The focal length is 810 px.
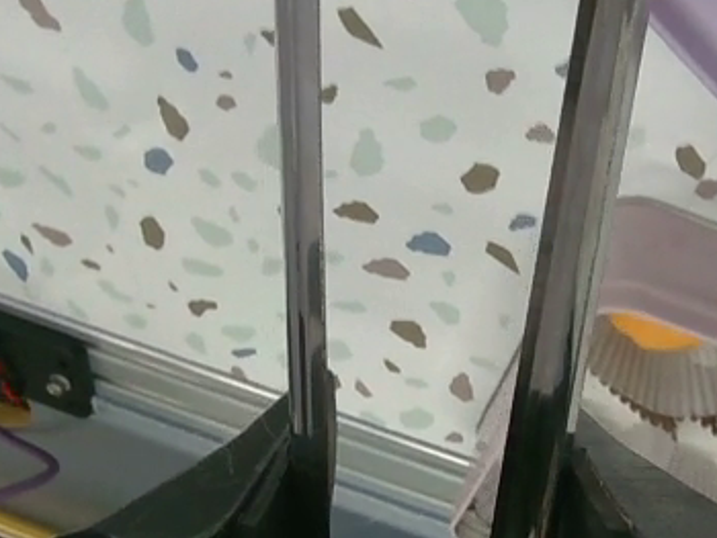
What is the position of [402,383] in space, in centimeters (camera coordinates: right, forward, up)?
(2.2, 39.7, -5.7)

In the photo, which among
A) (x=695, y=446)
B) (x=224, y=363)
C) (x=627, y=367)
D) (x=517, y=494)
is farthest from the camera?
(x=224, y=363)

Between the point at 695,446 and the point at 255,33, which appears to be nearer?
the point at 255,33

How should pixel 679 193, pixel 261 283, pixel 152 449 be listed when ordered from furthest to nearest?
pixel 152 449 > pixel 261 283 > pixel 679 193

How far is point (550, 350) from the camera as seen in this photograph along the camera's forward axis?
9.3 cm

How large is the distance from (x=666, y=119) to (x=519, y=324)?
0.391ft

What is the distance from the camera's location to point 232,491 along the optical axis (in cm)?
9.0

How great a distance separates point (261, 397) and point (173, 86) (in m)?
0.188

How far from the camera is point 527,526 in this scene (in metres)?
0.102

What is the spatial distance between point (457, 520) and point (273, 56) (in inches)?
8.37

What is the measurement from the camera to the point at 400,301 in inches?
14.09

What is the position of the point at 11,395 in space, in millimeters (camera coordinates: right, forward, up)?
(-213, 515, -79)

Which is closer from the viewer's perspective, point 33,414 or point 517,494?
point 517,494

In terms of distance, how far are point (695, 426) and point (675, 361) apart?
2.7 cm

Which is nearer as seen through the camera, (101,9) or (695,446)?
(101,9)

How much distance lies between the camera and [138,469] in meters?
0.549

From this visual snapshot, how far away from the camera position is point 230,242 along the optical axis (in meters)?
0.371

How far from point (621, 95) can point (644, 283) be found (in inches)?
6.63

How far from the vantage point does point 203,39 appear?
30.2 cm

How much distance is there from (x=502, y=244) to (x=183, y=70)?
13.9 cm

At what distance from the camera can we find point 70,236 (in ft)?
1.341

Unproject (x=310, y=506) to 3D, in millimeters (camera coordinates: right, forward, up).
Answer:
(-6, 107, -32)

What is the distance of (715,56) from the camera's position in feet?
0.765
